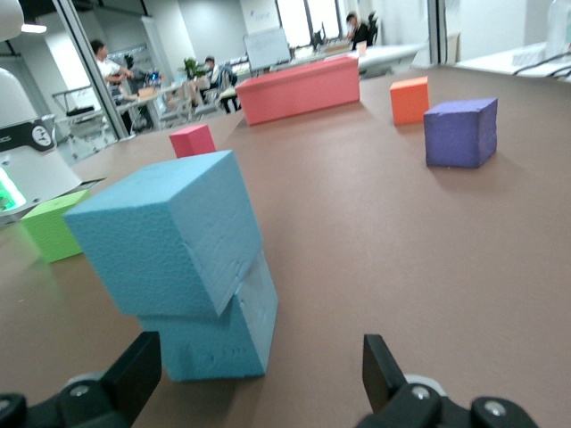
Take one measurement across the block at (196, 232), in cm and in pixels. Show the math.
Real span ≈ 8.3 cm
Edges: (104, 285), (250, 202)
Span in pixels = √((250 - 104)² + (285 - 202)²) = 168 px
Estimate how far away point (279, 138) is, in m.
0.71
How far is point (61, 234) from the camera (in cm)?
39.3
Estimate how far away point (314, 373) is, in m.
0.19
